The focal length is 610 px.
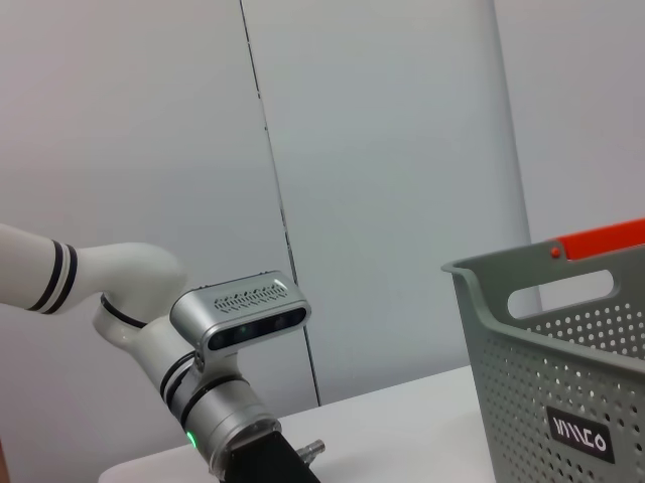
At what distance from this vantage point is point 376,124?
2.862 feet

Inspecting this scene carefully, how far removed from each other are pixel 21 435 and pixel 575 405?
2.280 feet

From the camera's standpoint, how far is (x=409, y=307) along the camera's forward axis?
901mm

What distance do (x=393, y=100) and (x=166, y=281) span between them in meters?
0.48

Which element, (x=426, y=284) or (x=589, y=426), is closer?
(x=589, y=426)

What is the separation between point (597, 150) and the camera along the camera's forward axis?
753 millimetres

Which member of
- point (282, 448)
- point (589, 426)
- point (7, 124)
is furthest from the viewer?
point (7, 124)

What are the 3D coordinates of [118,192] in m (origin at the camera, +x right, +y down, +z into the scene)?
(-0.276, -0.066, 0.804)

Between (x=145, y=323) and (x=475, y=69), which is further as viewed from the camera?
(x=475, y=69)

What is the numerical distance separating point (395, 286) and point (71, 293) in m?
0.50

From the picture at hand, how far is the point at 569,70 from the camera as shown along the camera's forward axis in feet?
2.51

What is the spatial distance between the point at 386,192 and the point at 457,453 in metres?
0.40

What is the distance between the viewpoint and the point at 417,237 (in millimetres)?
897

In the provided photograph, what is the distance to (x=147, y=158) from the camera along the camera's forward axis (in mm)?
810

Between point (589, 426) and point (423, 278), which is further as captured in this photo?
point (423, 278)

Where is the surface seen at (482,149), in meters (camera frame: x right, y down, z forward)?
(0.227, -0.139, 0.906)

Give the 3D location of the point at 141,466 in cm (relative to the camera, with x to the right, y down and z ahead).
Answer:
(-21.9, 26.2, 72.2)

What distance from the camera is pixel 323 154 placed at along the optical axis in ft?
2.82

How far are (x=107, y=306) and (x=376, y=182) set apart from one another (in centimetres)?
45.4

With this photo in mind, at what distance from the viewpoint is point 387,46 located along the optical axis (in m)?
0.87

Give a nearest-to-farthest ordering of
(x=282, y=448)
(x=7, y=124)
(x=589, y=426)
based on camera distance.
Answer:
(x=589, y=426) < (x=282, y=448) < (x=7, y=124)

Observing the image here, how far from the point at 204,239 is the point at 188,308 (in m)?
0.40

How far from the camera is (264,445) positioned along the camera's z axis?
451 millimetres
